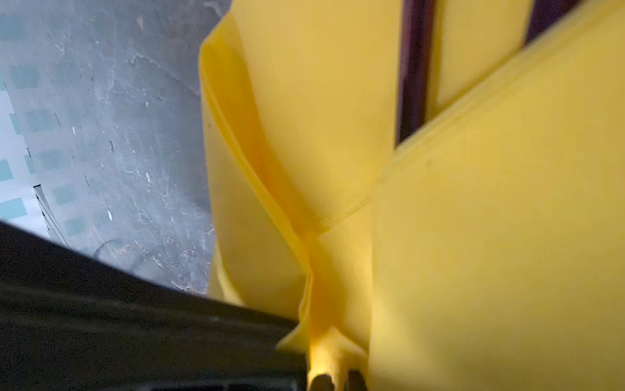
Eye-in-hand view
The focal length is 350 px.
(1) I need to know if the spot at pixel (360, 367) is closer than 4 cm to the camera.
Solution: Nope.
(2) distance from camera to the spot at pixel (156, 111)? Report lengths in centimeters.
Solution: 14.0 cm.
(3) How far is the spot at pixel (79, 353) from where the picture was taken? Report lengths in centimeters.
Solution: 6.1 cm.
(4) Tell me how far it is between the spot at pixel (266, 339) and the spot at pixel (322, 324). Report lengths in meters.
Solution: 0.019 m.
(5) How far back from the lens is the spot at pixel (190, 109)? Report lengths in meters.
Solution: 0.120 m.
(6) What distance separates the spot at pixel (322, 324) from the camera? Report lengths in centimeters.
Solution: 9.3 cm.
